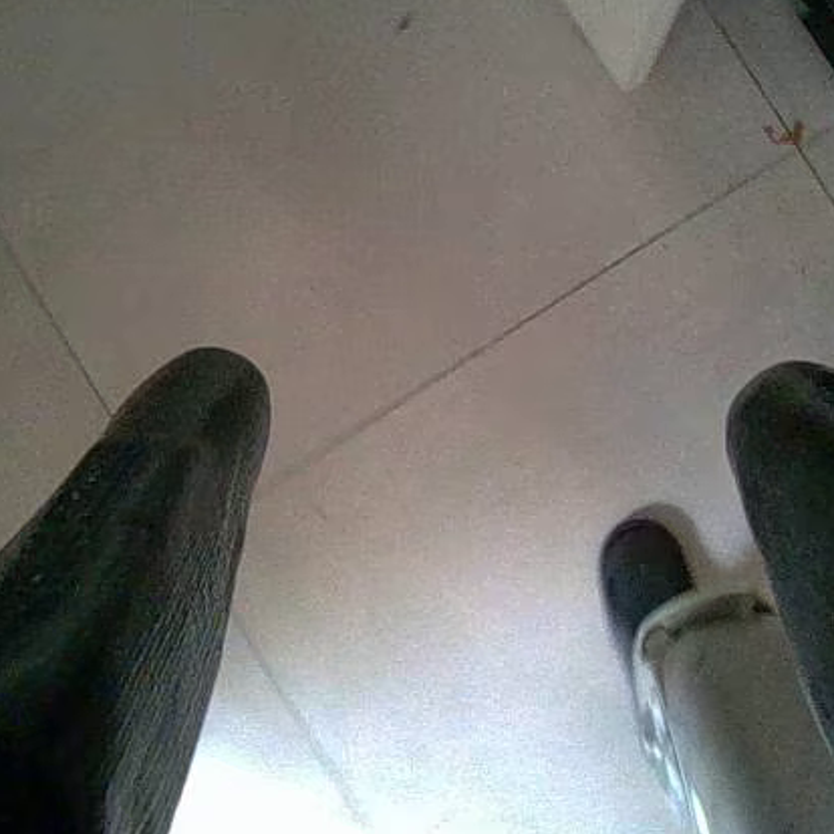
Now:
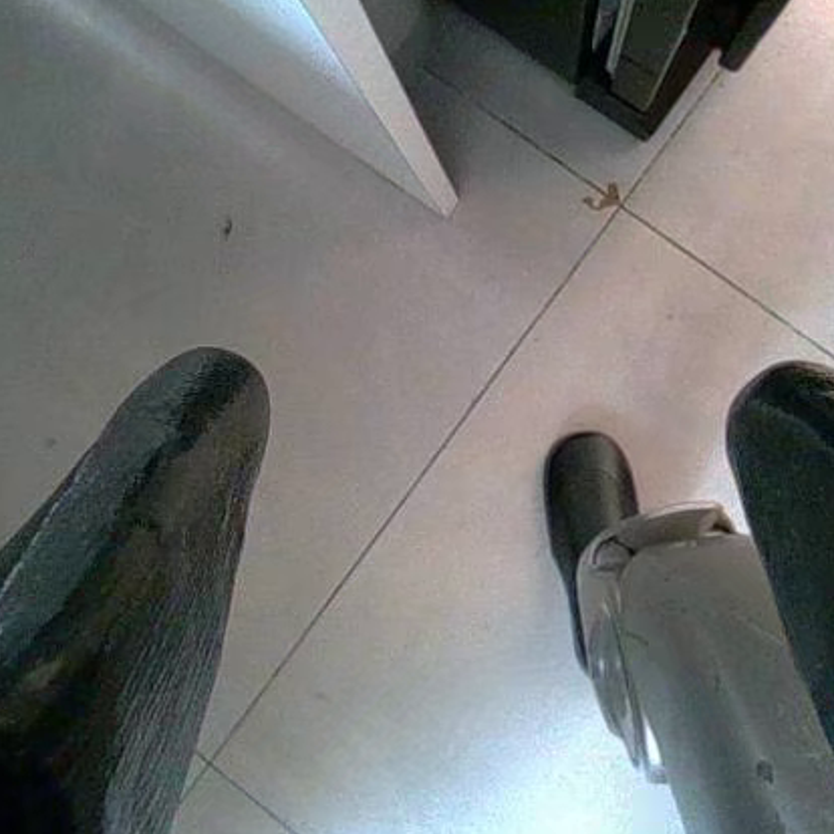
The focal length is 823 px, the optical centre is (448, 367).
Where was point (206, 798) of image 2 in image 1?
hidden
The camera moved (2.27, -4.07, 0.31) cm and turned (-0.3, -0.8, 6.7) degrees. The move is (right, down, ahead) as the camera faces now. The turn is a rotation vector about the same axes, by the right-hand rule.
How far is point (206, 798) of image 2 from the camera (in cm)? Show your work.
In image 1: hidden, so can't triangulate
Estimated depth ≈ 67.4 cm
